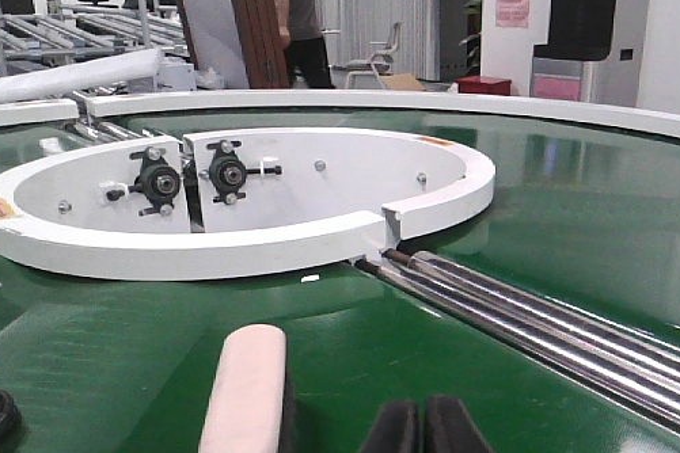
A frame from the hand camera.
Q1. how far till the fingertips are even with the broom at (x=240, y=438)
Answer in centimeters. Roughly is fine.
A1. 17 cm.

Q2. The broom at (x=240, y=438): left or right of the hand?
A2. Left.

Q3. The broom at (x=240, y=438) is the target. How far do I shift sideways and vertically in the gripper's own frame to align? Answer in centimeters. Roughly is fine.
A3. 8 cm left and 11 cm down.

